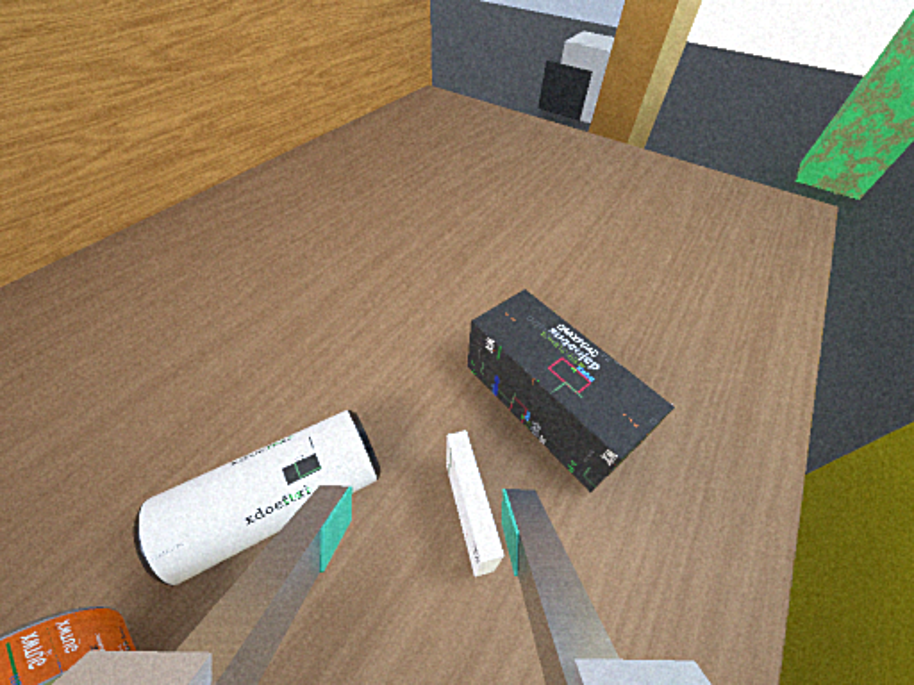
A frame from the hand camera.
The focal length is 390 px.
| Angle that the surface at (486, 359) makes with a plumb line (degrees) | 0° |
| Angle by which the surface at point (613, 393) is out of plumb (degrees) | 90° |
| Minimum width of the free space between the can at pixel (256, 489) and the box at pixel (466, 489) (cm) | 4.6 cm |
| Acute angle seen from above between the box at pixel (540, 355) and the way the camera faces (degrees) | 41° |
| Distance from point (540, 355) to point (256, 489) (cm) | 20.1 cm |
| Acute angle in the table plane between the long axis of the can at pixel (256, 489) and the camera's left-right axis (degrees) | 30° |
